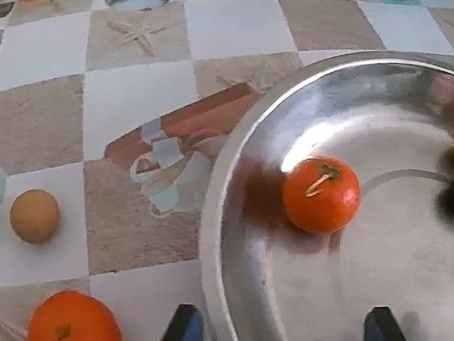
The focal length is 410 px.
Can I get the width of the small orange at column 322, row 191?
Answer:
about 35 mm
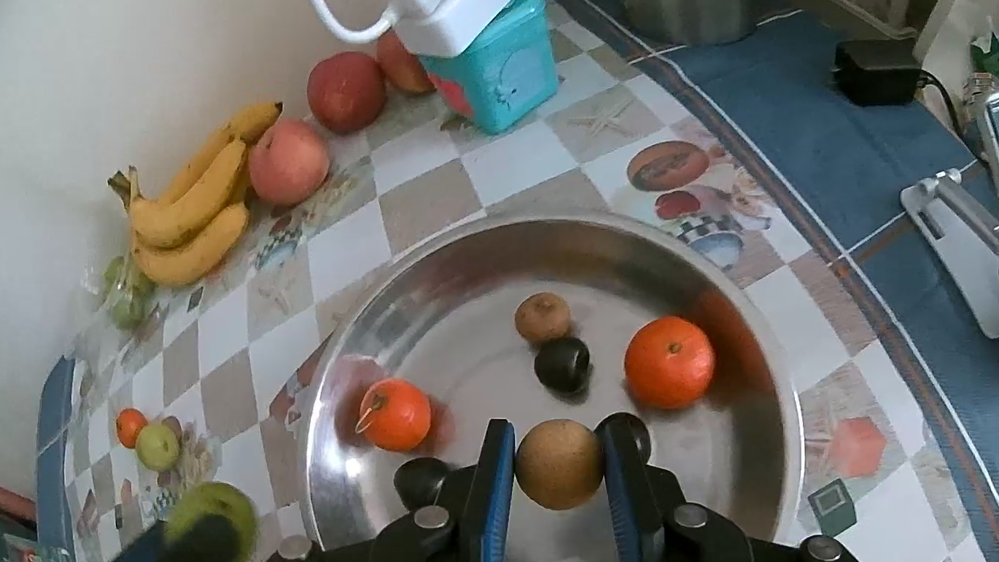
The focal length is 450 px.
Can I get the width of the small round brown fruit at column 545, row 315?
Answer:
about 27 mm
